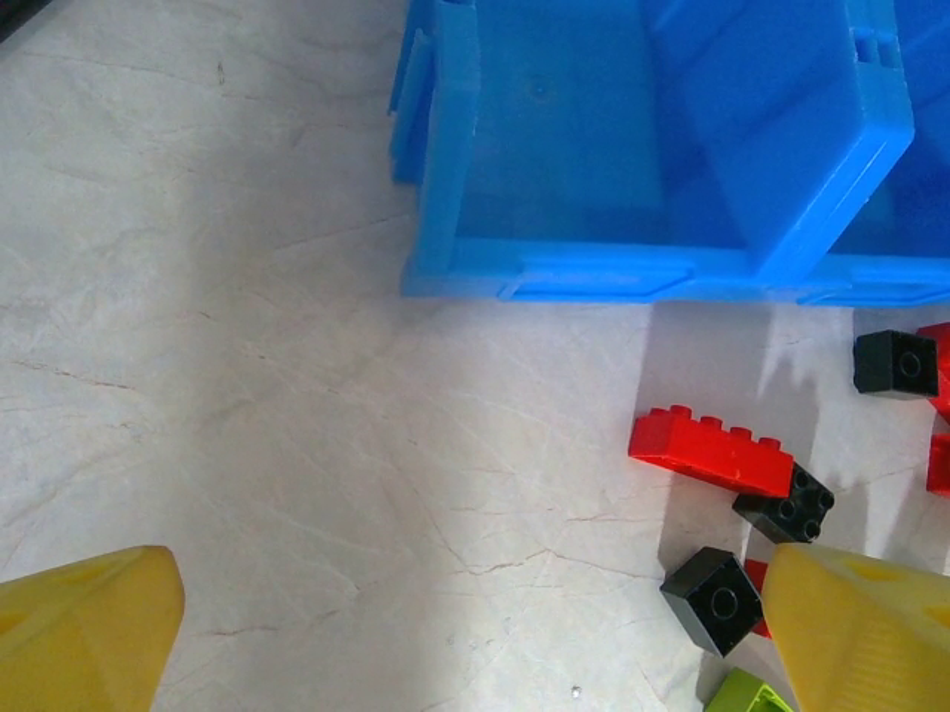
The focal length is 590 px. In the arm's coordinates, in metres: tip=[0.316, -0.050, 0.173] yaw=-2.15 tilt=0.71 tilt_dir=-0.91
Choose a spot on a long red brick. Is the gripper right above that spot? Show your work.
Long red brick: pixel (710, 448)
Where the gripper would land: (368, 520)
Gap right in the picture ≈ 0.140 m
Gap up in the picture ≈ 0.027 m
Picture right, in the arm's axes = (cos(yaw), sin(yaw)) = (cos(-2.15), sin(-2.15)) = (-0.547, -0.837)
Picture up, in the arm's axes = (-sin(yaw), cos(yaw)) = (0.837, -0.547)
Move = gap right · picture right + gap up · picture up = 0.140 · (-0.547, -0.837) + 0.027 · (0.837, -0.547) = (-0.054, -0.132) m
Target = tip + move = (0.316, -0.050) + (-0.054, -0.132) = (0.262, -0.182) m
Distance to move = √((-0.054)² + (-0.132)²) = 0.143 m
Lined up (within 0.02 m)? 0.143 ≥ 0.02, so no
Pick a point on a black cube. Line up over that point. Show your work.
Black cube: pixel (717, 594)
Where the gripper would land: (368, 520)
Gap right in the picture ≈ 0.147 m
Gap up in the picture ≈ -0.034 m
Picture right, in the arm's axes = (cos(yaw), sin(yaw)) = (cos(-2.15), sin(-2.15)) = (-0.547, -0.837)
Picture up, in the arm's axes = (-sin(yaw), cos(yaw)) = (0.837, -0.547)
Move = gap right · picture right + gap up · picture up = 0.147 · (-0.547, -0.837) + (-0.034) · (0.837, -0.547) = (-0.109, -0.104) m
Target = tip + move = (0.316, -0.050) + (-0.109, -0.104) = (0.207, -0.154) m
Distance to move = √((-0.109)² + (-0.104)²) = 0.151 m
Lined up to begin with (within 0.02 m)? 0.151 ≥ 0.02, so no
